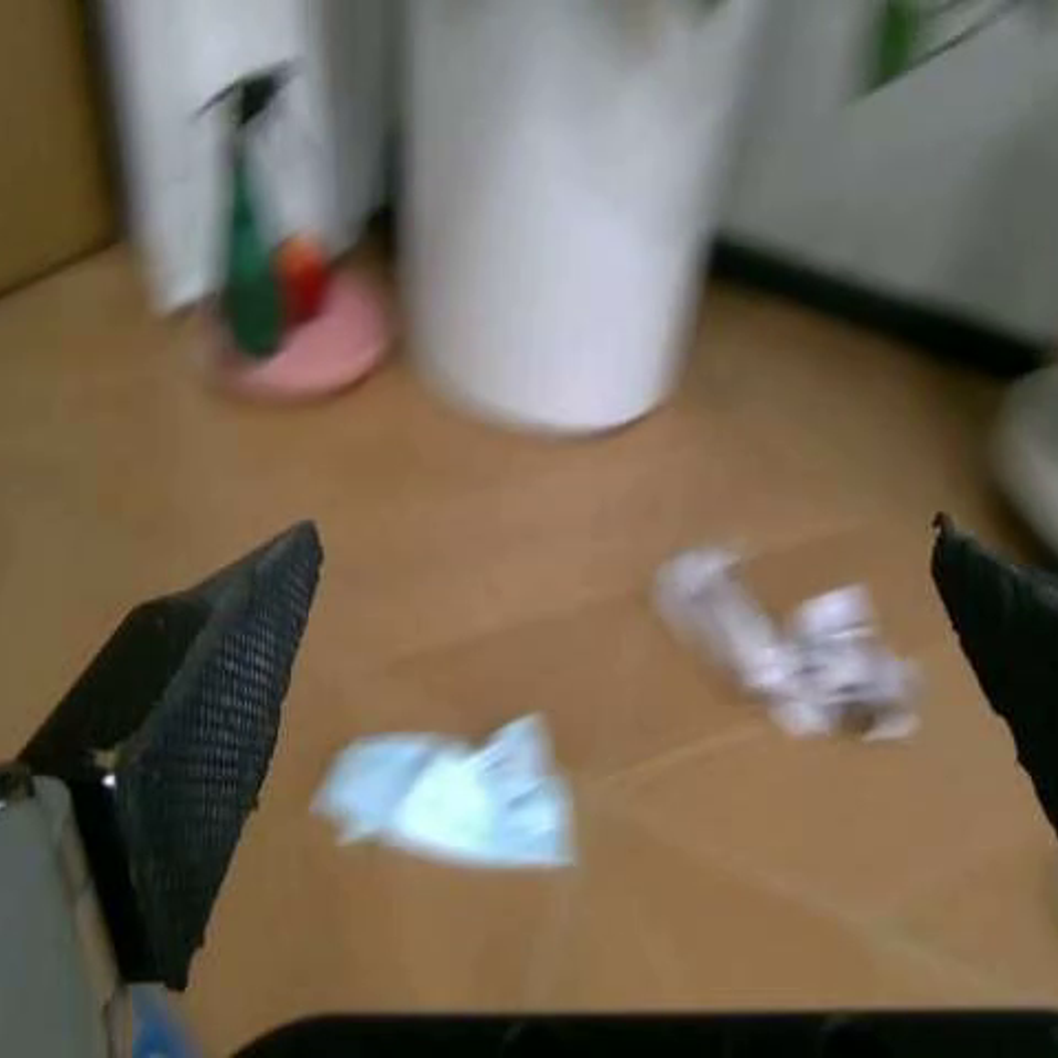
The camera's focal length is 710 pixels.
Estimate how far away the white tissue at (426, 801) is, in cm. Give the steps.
Real size: about 17.6 cm
Opposite edges: (318, 812), (566, 788)
Size in the image = sqrt((566 - 318)^2 + (812 - 788)^2) = 249 px
Distance from the camera = focal length * real size / size in the image = 710 * 17.6 / 249 = 50.2 cm
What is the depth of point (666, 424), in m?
0.87
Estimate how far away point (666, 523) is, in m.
0.75
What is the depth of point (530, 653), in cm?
61.0
